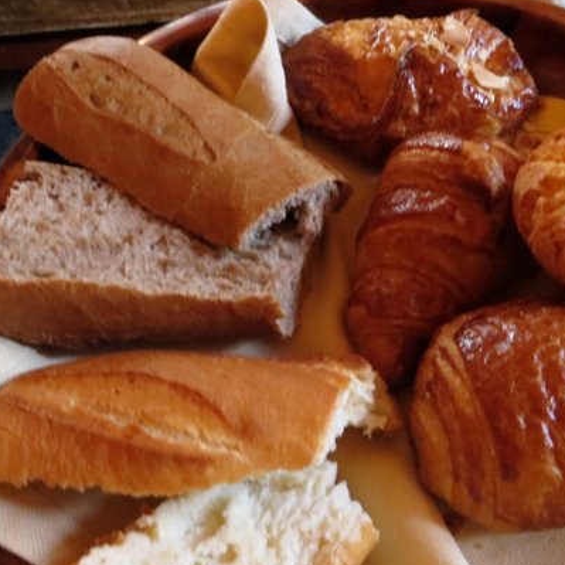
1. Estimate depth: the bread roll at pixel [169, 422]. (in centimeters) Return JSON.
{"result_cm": 28.5}
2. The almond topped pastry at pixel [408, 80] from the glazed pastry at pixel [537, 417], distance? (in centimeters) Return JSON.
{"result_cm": 16.1}
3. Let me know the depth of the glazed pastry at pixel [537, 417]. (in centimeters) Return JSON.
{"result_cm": 28.2}
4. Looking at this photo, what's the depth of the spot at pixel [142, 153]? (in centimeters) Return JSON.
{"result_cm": 33.7}
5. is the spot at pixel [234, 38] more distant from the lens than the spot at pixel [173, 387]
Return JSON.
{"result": true}
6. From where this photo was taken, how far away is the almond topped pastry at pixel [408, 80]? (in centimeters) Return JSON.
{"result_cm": 37.2}
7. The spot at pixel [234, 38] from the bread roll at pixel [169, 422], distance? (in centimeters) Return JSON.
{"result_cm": 17.4}
